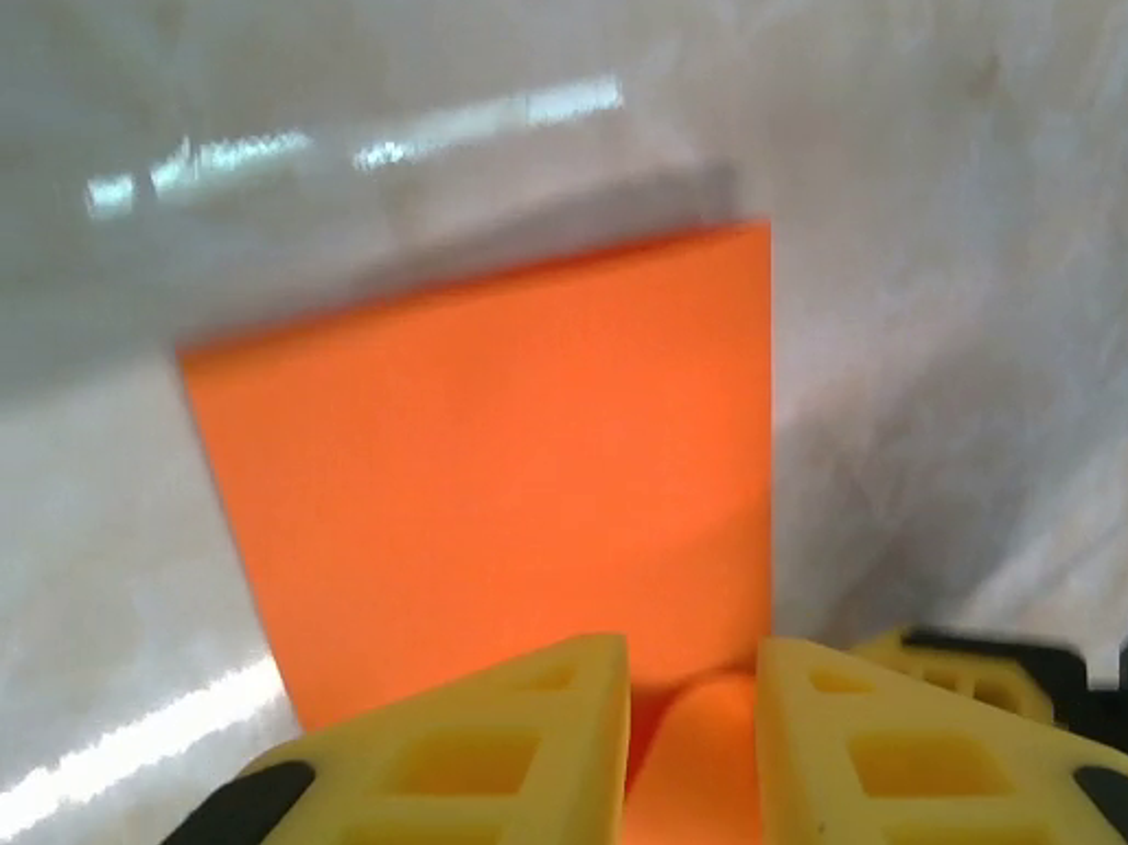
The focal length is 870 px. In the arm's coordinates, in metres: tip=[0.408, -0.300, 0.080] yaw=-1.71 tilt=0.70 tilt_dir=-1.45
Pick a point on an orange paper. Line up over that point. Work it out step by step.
Orange paper: at (474, 473)
Going straight down, the gripper lands at: (462, 494)
Gap right in the picture ~ 0.002 m
Gap up in the picture ~ 0.002 m
Picture right, in the arm's axes = (cos(yaw), sin(yaw)) = (cos(-1.71), sin(-1.71)) = (-0.139, -0.990)
Picture up, in the arm's axes = (-sin(yaw), cos(yaw)) = (0.990, -0.139)
Move = gap right * picture right + gap up * picture up = 0.002 * (-0.139, -0.990) + 0.002 * (0.990, -0.139) = (0.002, -0.002) m
Target = tip + move = (0.408, -0.300) + (0.002, -0.002) = (0.410, -0.302) m
Length of the move = sqrt(0.002**2 + (-0.002)**2) = 0.003 m
Lined up before moving (within 0.02 m)? 0.003 < 0.02, so yes
